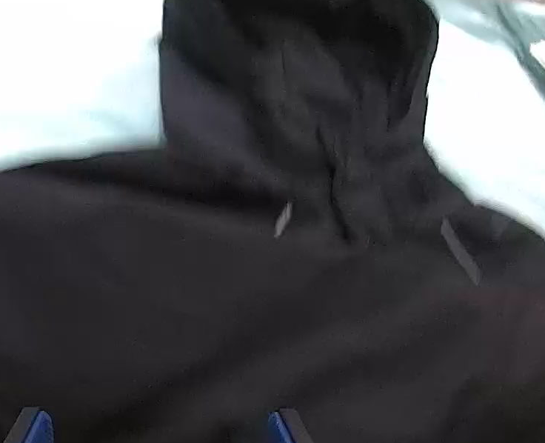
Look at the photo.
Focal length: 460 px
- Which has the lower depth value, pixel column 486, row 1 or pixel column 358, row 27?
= pixel column 358, row 27
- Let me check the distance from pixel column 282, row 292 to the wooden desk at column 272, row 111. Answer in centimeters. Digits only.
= wooden desk not found
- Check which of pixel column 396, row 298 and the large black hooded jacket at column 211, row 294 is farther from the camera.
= pixel column 396, row 298
